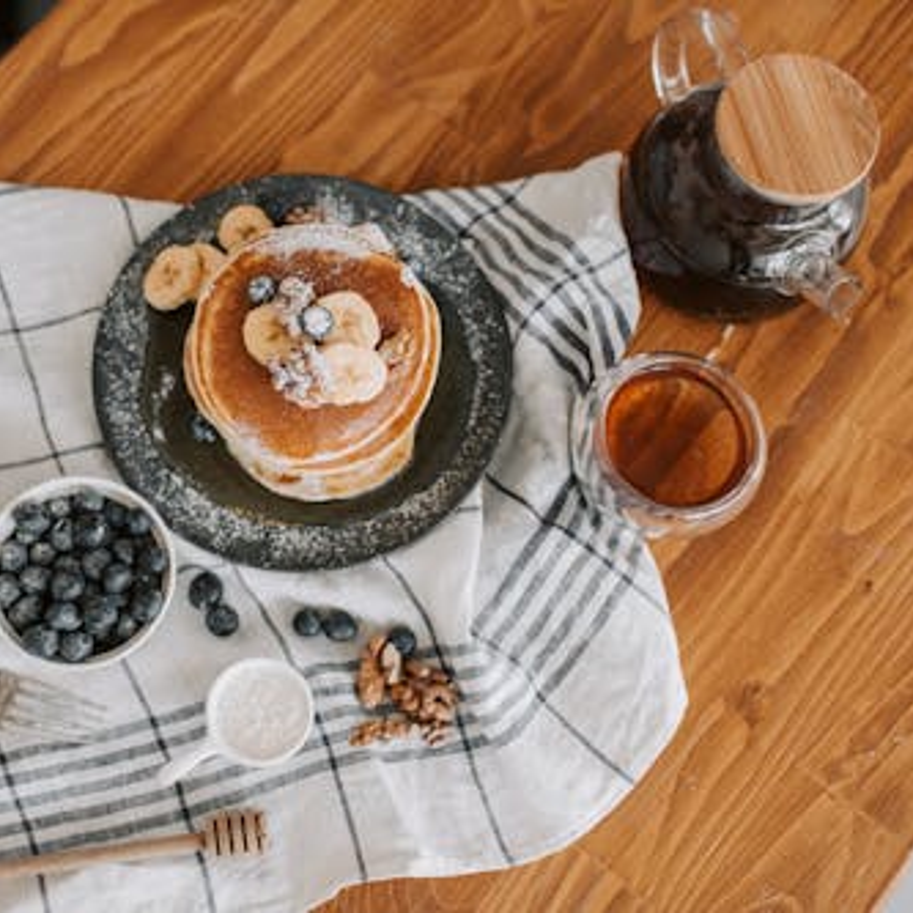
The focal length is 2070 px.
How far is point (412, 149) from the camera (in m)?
1.038
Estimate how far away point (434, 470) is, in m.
0.992
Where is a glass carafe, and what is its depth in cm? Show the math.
Pixel: (744, 204)
Endpoints: (695, 9), (777, 311)
Span in the image = √((777 - 695)² + (311 - 9)²) = 313 px
Actual span ≈ 14.3 cm
Depth = focal length × actual span / span in the image = 2070 × 14.3 / 313 = 94.6 cm
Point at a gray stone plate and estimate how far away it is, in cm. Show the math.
Pixel: (209, 467)
Endpoints: (105, 429), (511, 357)
Span in the image = √((511 - 105)² + (429 - 357)²) = 412 px
Actual span ≈ 19.8 cm
Depth = focal length × actual span / span in the image = 2070 × 19.8 / 412 = 99.5 cm
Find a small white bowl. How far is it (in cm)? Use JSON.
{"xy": [9, 525], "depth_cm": 96.9}
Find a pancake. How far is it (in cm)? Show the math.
Pixel: (322, 429)
Endpoints: (313, 500), (316, 226)
Span in the image = √((316 - 313)² + (500 - 226)²) = 274 px
Actual span ≈ 12.8 cm
Depth = focal length × actual span / span in the image = 2070 × 12.8 / 274 = 96.7 cm
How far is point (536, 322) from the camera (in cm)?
100.0
